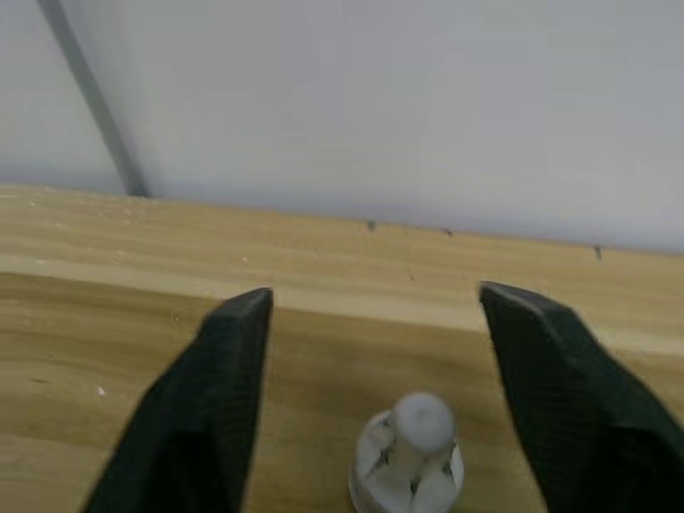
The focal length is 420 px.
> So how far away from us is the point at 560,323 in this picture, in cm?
Approx. 7.4 cm.
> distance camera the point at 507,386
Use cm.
Approx. 8.8 cm.
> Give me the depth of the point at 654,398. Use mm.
Approx. 64 mm.
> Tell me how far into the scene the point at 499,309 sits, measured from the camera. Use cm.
Approx. 9.2 cm.
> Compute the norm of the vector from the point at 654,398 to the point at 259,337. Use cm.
Approx. 6.9 cm.
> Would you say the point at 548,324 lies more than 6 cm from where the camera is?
Yes.
